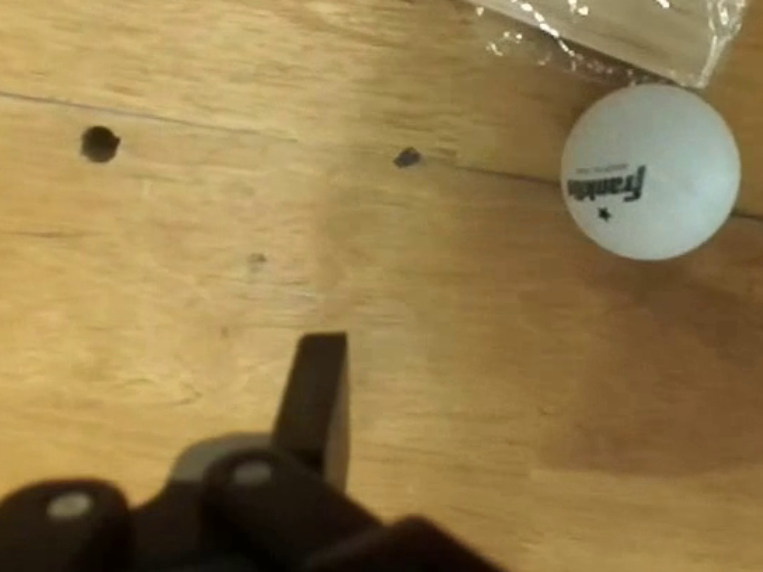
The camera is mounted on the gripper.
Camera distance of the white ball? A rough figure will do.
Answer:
It's about 0.22 metres away.
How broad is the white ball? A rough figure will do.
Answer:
The white ball: about 0.04 metres.
